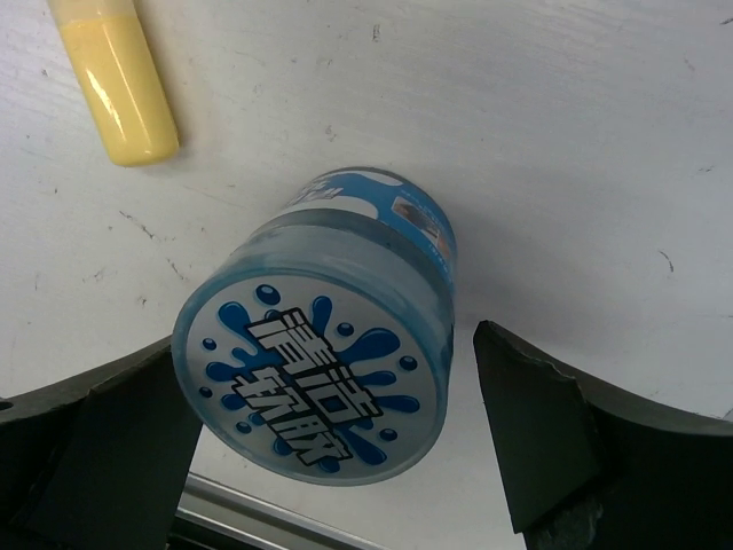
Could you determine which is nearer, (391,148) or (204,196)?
(391,148)

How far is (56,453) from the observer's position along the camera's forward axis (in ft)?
0.236

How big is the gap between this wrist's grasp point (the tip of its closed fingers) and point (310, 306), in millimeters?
63

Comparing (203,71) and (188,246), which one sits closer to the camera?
(203,71)

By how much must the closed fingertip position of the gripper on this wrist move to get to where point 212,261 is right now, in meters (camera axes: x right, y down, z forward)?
(-0.054, -0.024, 0.025)

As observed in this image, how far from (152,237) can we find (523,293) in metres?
0.141

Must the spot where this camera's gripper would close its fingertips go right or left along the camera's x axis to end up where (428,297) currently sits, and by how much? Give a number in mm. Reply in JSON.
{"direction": "right", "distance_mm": 20}

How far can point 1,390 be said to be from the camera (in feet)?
0.803

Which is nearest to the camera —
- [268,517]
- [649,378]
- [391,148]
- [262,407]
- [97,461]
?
[97,461]

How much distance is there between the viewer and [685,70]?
0.115m

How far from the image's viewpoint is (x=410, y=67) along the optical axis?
128mm

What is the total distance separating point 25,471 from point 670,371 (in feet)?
0.600

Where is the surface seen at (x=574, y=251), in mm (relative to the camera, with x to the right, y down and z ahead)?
(67, -10, 144)

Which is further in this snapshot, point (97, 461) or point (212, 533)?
point (212, 533)

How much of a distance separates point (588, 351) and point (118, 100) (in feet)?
0.575

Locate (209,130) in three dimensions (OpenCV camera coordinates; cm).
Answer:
(-5.3, -5.1, 14.9)

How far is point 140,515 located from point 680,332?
0.552ft

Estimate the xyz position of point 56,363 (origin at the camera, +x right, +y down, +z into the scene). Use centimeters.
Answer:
(-15.7, 4.1, 22.4)

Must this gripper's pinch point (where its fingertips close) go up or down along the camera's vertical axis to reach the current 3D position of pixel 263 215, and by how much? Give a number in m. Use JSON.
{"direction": "up", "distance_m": 0.040}

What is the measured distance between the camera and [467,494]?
8.23 inches

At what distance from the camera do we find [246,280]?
8.7 cm

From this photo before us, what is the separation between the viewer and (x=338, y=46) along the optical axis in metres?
0.129

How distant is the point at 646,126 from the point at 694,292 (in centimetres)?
5.7

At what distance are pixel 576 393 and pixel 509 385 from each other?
3.2cm

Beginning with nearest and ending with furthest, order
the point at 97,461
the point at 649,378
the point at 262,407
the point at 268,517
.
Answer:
the point at 97,461
the point at 262,407
the point at 649,378
the point at 268,517

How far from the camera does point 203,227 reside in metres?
0.168

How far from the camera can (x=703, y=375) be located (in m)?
0.155
